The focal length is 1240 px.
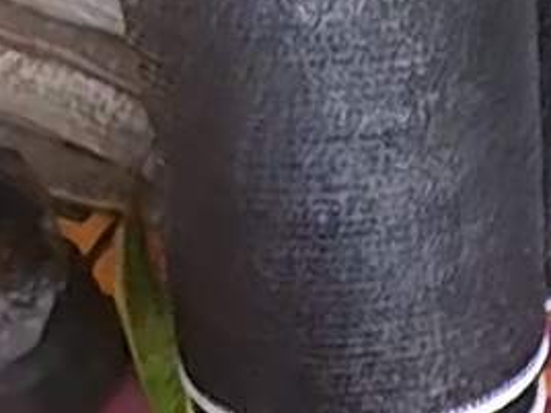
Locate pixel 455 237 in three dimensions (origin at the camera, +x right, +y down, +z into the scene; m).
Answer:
(0.107, 0.018, 0.738)

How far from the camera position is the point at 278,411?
779mm

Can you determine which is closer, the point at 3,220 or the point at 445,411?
the point at 445,411

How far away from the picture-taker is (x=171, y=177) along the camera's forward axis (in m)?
0.783

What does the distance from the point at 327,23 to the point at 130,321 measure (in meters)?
0.413

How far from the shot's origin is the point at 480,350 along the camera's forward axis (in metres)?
0.778

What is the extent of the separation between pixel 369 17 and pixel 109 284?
1.430 feet

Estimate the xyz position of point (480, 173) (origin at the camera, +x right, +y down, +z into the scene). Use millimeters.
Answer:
(123, -20, 742)

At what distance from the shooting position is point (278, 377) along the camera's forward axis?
771mm

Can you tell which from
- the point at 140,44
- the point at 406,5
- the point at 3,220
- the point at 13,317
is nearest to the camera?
the point at 406,5

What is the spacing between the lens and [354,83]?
2.270 feet

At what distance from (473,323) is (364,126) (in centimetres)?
15.5

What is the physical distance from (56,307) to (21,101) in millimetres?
269

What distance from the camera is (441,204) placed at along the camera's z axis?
2.383 ft

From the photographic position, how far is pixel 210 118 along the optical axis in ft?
2.378

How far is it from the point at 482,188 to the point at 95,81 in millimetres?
414

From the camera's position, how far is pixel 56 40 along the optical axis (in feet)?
3.388

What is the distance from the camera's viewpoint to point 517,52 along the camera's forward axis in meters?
0.748

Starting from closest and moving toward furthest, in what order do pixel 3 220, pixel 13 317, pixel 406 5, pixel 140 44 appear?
1. pixel 406 5
2. pixel 140 44
3. pixel 13 317
4. pixel 3 220

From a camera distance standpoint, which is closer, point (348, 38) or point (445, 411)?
point (348, 38)

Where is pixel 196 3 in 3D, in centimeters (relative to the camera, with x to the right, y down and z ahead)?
(-4.3, -11.1, 69.7)

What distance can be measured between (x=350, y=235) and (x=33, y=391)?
0.297 m

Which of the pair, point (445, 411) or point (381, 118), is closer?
point (381, 118)
